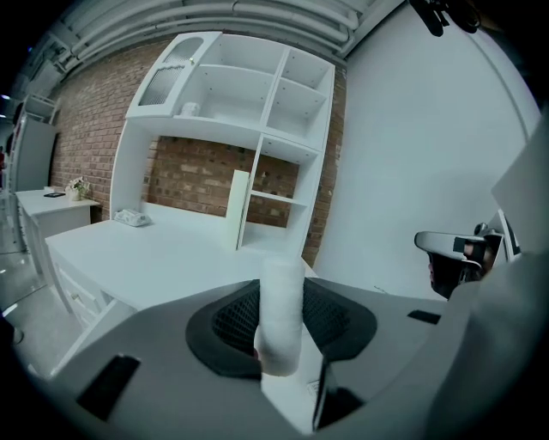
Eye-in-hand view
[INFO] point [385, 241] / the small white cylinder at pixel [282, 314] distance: 68.2 centimeters
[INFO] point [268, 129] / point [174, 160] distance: 62.2 centimeters
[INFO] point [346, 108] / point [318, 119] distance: 58.4 centimeters
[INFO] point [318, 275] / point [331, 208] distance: 51.7 centimeters
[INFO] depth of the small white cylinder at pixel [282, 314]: 8.1 centimeters
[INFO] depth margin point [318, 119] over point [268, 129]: 9.9 centimeters
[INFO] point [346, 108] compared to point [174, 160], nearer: point [174, 160]
